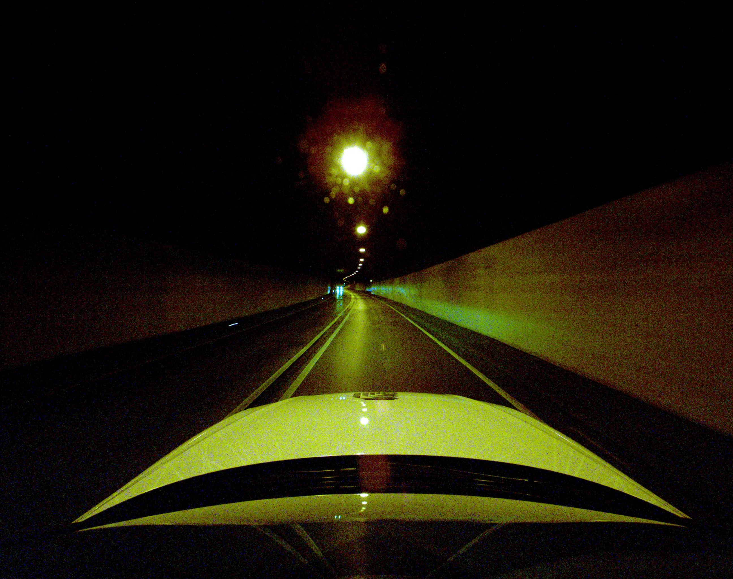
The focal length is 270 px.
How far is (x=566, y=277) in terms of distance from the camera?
15.9 ft

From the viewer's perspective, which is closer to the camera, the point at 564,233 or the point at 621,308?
the point at 621,308

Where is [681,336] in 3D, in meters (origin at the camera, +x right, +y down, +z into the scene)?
(3.41, 0.53, 3.02)

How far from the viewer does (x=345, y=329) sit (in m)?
10.4

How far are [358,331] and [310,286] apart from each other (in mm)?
21513

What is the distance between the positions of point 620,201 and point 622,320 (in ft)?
5.30

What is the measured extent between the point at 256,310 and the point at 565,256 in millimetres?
13999

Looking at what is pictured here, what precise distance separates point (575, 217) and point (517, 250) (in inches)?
73.0

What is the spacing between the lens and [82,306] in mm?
5829

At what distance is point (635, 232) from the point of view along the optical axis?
3.55m

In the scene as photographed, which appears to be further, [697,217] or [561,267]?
[561,267]

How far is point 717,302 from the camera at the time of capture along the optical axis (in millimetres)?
2711

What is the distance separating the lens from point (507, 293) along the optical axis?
6.92 metres

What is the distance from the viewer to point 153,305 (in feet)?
25.3

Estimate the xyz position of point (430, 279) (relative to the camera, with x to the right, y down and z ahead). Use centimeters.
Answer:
(330, -47, 1542)

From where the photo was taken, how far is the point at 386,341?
7855 millimetres

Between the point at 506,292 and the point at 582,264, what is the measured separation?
8.52 feet

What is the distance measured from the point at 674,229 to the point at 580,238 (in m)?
1.43

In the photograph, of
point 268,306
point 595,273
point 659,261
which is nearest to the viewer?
point 659,261

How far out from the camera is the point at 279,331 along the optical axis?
1029cm

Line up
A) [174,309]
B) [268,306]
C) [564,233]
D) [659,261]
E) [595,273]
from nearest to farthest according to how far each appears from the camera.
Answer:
[659,261] < [595,273] < [564,233] < [174,309] < [268,306]

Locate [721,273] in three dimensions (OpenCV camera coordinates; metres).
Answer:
(3.42, -0.14, 2.68)

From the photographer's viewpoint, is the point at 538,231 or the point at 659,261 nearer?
the point at 659,261
